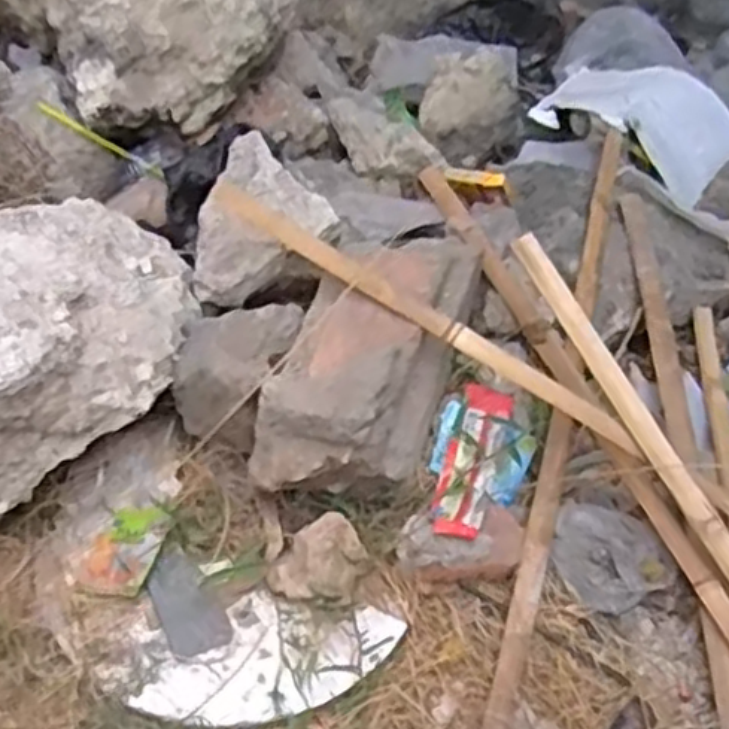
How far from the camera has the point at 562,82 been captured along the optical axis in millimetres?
1413

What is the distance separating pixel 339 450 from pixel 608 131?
25.10 inches

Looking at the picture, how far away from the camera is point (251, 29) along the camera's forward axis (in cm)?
112.5

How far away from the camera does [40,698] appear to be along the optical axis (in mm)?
802

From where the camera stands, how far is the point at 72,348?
2.851 ft

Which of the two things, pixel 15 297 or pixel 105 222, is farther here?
pixel 105 222

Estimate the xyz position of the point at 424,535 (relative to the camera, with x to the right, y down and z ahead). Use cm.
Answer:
(5.9, 16.9, 89.4)

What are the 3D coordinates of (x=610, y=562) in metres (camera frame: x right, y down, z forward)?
(0.253, 0.204, 0.926)

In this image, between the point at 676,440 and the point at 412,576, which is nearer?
the point at 412,576

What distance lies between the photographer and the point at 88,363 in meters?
0.88

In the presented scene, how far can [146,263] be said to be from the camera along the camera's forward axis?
3.330 feet

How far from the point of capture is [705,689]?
0.85 metres

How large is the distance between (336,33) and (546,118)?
13.26 inches

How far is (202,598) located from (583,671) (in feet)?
1.23

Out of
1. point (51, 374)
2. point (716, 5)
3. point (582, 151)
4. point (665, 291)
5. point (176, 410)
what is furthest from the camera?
point (716, 5)

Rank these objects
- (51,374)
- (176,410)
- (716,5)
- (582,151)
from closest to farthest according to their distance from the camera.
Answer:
(51,374) → (176,410) → (582,151) → (716,5)

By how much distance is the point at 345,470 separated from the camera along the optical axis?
2.901ft

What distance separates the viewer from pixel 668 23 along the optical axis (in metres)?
1.55

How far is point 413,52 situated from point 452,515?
0.76m

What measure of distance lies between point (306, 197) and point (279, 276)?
0.320 feet

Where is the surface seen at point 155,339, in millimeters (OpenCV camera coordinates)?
(-206, -22, 932)

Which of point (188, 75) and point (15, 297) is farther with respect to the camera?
point (188, 75)

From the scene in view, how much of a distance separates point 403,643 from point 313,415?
0.23 m
